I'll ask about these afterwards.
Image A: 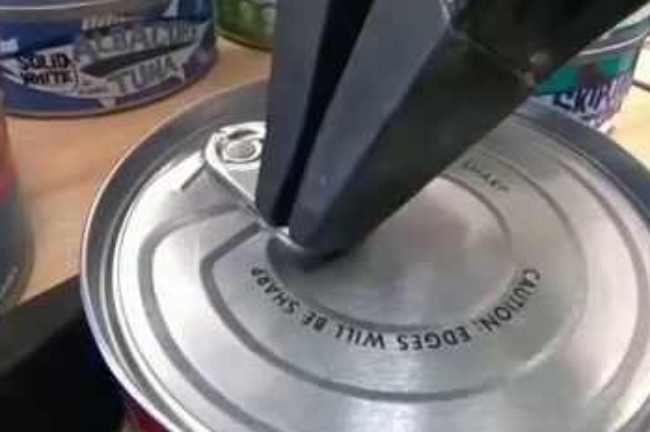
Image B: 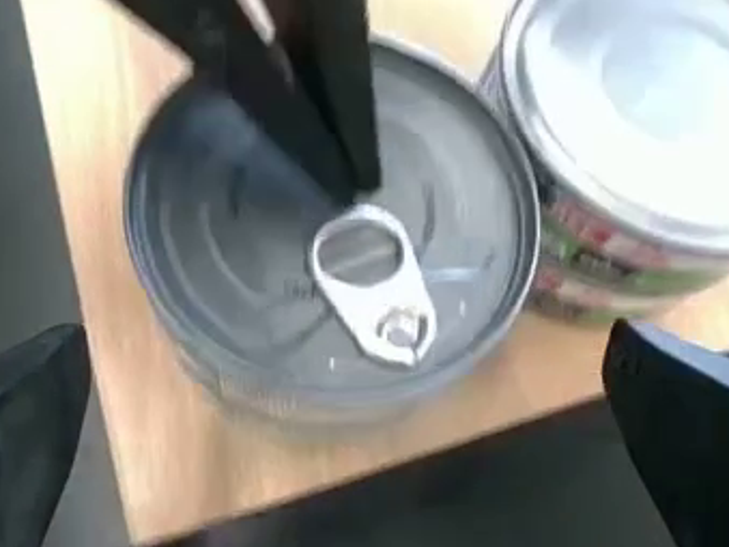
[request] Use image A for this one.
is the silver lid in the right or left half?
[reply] right
